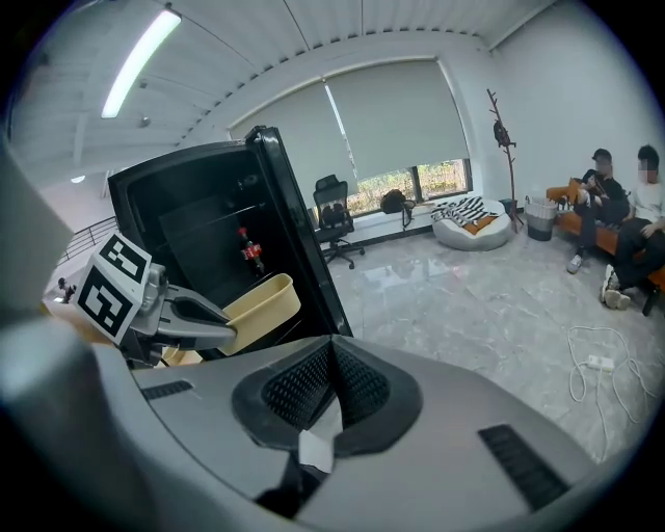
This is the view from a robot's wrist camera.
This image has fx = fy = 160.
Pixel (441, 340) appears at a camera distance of 0.71m.
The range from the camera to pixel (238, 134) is 1.92m.
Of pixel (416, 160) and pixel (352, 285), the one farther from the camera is pixel (416, 160).
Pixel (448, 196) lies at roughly 2.00m from the camera.
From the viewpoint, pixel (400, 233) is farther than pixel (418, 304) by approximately 1.11m.
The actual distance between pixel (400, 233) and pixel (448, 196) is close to 1.00m.
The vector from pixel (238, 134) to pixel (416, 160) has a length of 2.80m.
